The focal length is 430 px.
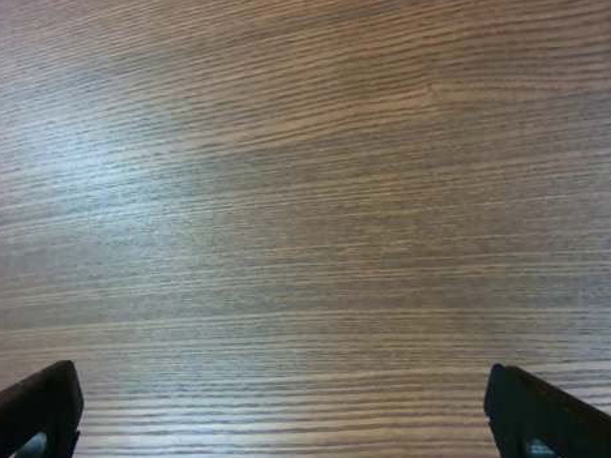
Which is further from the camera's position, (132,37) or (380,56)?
(132,37)

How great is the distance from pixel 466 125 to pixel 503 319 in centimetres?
9.0

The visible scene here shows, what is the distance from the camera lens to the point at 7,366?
0.830 ft

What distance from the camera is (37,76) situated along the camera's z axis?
0.228 m

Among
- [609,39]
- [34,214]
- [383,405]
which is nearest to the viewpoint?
[609,39]

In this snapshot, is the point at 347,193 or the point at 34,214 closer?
the point at 347,193

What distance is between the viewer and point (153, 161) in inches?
8.68

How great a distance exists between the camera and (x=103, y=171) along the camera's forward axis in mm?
226

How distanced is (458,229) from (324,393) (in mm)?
106

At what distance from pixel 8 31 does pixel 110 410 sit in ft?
0.730

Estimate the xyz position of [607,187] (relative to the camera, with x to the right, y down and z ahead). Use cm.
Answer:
(12.9, -1.8, 18.3)

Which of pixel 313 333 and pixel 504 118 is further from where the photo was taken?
pixel 313 333

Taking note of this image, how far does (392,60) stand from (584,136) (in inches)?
3.47

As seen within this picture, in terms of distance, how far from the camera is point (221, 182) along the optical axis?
0.704ft

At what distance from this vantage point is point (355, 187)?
202 millimetres

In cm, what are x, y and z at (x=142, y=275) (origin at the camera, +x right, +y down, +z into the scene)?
(-8.9, 2.6, 22.9)

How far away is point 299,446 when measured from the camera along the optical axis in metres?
0.222

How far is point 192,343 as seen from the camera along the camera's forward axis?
0.227 metres

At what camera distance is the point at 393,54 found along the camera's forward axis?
19.3cm

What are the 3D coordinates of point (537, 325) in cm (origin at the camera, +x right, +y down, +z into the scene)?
(10.5, 4.4, 19.4)

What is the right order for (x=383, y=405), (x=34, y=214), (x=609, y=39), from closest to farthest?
1. (x=609, y=39)
2. (x=383, y=405)
3. (x=34, y=214)

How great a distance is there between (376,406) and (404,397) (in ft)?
0.048

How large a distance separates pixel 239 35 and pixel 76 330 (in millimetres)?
187
